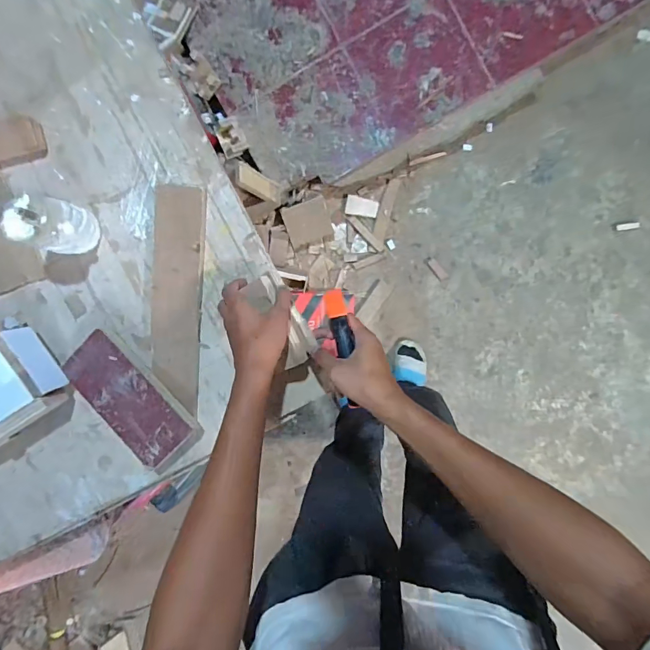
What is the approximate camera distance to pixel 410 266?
124.2 centimetres

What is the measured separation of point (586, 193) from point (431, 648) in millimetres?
1254

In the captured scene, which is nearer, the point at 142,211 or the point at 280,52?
the point at 142,211

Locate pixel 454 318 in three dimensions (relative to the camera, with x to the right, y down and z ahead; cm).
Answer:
(40.2, -2.1, 125.9)

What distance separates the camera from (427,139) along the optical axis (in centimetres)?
110.0

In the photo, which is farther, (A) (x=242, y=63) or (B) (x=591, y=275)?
(B) (x=591, y=275)

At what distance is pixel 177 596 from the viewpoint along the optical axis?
32.4 cm

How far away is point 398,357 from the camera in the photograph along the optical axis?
1.23 metres

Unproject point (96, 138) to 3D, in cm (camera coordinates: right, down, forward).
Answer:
(-31.1, -25.5, 55.5)

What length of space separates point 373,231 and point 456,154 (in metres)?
0.32

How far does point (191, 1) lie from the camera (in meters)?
1.07

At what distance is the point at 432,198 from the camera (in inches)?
47.29

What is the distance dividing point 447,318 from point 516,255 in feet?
0.92

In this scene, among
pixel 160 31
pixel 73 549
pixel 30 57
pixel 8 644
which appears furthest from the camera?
pixel 8 644

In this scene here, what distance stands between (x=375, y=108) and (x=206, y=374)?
2.849 ft

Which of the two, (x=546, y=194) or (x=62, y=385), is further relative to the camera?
(x=546, y=194)

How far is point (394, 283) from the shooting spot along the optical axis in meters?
1.24

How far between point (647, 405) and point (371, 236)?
998mm

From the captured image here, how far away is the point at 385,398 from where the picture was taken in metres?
0.44

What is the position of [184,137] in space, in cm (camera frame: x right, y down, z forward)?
(-19.0, -25.4, 55.1)

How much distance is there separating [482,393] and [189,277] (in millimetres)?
1015

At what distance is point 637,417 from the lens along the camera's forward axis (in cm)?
125.8

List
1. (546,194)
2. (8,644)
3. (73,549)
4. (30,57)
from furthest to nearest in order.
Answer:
(8,644) → (546,194) → (73,549) → (30,57)
